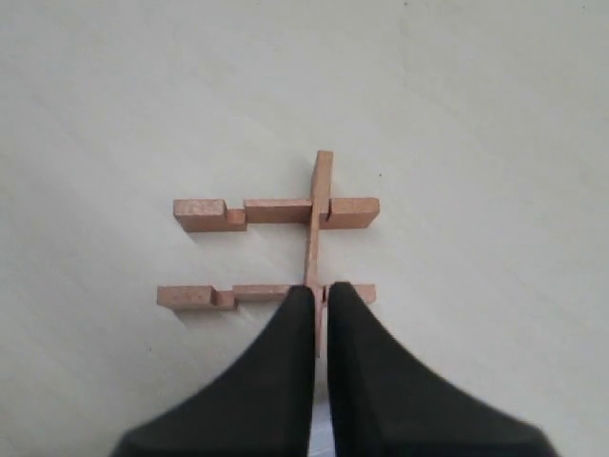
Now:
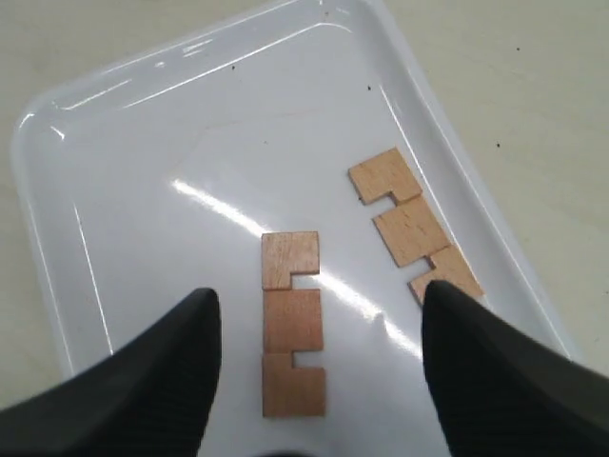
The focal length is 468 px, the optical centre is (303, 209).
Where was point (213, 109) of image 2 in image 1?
out of view
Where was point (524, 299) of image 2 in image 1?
out of view
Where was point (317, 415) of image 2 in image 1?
out of view
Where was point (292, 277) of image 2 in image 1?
out of view
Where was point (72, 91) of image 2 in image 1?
out of view
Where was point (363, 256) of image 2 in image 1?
out of view
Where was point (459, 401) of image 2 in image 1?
on the gripper
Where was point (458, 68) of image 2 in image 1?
out of view
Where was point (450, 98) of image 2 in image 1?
out of view
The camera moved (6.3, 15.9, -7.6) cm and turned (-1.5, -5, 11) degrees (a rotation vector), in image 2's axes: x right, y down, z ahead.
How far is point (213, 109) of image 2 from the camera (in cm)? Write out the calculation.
Same point in image 1: out of view, so can't triangulate
Estimated depth ≈ 23.6 cm
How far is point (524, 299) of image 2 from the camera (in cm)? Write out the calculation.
Same point in image 1: out of view, so can't triangulate
Estimated depth ≈ 19.7 cm
